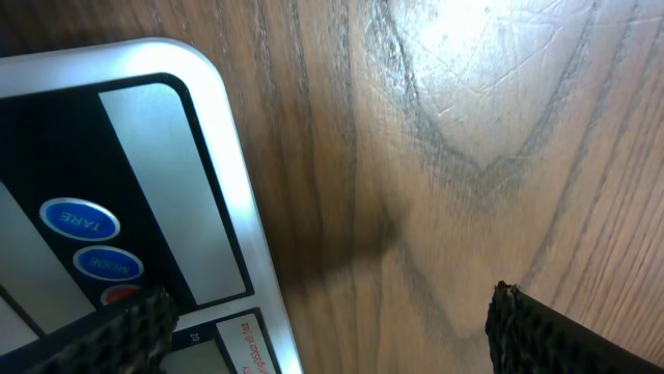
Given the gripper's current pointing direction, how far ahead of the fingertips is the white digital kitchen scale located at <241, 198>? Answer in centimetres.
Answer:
~0.9 cm.
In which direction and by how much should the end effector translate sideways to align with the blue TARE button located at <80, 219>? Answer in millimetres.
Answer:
Left by 58 mm.
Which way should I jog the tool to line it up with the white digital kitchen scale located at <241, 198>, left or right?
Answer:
Left.
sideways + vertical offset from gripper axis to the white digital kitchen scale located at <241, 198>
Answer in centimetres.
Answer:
Left by 2.4 cm, up by 3.0 cm.
